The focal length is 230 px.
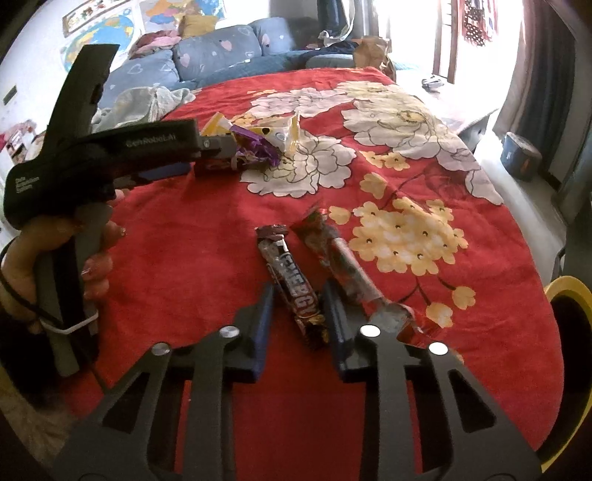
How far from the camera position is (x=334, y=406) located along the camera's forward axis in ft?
0.27

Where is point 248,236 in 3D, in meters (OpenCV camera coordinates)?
(-0.032, 0.000, 0.151)

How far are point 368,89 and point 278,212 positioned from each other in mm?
340

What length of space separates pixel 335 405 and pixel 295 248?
9.1cm

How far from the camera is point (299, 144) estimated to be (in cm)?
21.9

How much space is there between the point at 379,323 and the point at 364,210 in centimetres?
8.6

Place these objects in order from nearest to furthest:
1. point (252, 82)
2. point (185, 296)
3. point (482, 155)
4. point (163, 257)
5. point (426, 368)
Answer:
1. point (426, 368)
2. point (185, 296)
3. point (163, 257)
4. point (252, 82)
5. point (482, 155)

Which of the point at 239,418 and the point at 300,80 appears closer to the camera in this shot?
the point at 239,418

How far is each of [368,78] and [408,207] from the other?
414 millimetres

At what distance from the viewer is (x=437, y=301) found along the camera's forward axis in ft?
0.34

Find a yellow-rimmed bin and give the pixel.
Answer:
(566, 289)

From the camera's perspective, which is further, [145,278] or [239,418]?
[145,278]

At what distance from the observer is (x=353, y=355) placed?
6.7 cm

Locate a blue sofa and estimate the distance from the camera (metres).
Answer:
(218, 51), 1.737 metres

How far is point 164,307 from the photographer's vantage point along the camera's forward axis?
0.12 meters

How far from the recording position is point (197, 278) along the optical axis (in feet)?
0.44

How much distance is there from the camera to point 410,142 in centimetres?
20.6

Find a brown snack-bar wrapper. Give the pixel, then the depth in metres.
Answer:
(286, 266), 0.118 metres

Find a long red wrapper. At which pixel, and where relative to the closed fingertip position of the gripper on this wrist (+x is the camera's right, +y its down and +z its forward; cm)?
(343,266), offset (2.2, -2.2, -2.1)

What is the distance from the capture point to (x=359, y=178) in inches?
6.78

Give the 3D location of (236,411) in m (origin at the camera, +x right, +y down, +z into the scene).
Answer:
(-0.028, 0.083, 0.082)

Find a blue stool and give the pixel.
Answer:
(520, 155)
